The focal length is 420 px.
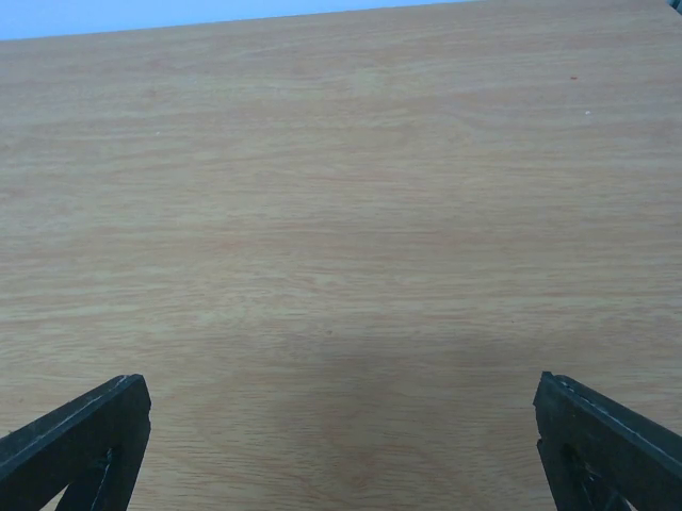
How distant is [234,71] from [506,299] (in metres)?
0.27

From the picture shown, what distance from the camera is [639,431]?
0.07m

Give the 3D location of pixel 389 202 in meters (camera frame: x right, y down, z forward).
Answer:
(0.027, -0.026, 0.222)

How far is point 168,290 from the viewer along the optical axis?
0.20 metres

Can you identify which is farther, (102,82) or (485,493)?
(102,82)

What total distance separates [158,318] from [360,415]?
0.328 ft

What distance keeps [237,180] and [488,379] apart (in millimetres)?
169

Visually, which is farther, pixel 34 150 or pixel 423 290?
pixel 34 150

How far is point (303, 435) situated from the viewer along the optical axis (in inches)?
5.94

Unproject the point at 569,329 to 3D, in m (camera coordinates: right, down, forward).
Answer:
(0.094, 0.031, 0.169)

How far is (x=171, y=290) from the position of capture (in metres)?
0.20

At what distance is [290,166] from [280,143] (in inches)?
0.98

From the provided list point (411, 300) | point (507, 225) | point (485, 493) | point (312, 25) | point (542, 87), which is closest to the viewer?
point (485, 493)

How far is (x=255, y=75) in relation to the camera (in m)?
0.32

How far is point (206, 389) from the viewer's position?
6.49 inches

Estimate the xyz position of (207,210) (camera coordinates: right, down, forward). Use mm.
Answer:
(-72, -23, 229)

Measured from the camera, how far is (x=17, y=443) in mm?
64

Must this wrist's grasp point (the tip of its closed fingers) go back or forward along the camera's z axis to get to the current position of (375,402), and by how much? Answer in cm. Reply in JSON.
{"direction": "forward", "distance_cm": 6.1}

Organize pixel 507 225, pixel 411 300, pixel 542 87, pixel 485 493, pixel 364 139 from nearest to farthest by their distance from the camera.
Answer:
pixel 485 493 < pixel 411 300 < pixel 507 225 < pixel 364 139 < pixel 542 87

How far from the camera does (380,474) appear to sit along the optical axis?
141 mm

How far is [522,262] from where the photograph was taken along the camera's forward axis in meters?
0.19

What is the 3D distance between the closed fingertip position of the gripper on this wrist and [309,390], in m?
0.07

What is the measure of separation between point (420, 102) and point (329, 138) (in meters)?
0.07

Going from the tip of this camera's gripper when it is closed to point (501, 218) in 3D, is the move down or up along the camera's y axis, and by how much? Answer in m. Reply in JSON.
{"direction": "up", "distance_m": 0.051}

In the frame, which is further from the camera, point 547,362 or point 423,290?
point 423,290

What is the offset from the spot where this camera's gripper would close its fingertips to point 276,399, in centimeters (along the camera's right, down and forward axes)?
(-2.4, 2.3, 6.5)

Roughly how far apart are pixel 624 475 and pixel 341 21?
0.39 meters
